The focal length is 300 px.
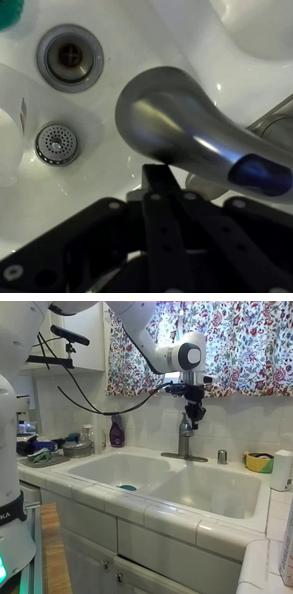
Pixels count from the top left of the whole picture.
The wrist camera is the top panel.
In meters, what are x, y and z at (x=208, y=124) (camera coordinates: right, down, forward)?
(0.032, -0.011, 0.162)

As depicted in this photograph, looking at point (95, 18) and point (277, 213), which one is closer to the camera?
point (277, 213)

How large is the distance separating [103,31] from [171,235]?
462 mm

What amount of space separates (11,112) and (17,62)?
191mm

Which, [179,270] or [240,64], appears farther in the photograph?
[240,64]

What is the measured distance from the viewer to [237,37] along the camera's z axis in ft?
1.643

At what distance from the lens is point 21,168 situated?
0.532m

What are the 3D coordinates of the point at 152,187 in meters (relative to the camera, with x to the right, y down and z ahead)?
(0.003, 0.019, 0.142)

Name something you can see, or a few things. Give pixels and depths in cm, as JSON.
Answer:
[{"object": "metal strainer", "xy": [57, 144], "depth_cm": 53.5}]

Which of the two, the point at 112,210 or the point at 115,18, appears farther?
the point at 115,18

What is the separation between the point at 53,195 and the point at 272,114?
0.365 meters

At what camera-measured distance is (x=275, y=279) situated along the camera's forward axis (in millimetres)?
78

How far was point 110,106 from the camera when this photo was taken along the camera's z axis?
55.6cm

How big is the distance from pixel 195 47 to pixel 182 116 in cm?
24.3

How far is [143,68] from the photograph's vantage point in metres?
0.533

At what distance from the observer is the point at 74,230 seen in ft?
0.331

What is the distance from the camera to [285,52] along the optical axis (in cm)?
39.8

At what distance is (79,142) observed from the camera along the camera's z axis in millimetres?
556
